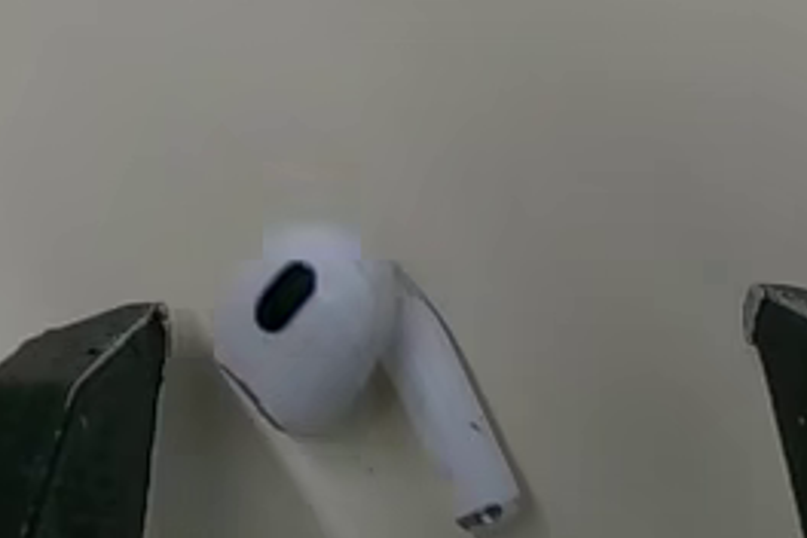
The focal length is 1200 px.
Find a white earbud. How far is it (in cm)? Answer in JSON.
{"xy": [310, 316], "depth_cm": 9.8}
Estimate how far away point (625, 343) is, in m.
0.108
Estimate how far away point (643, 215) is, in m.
0.113
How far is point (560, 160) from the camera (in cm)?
11.3
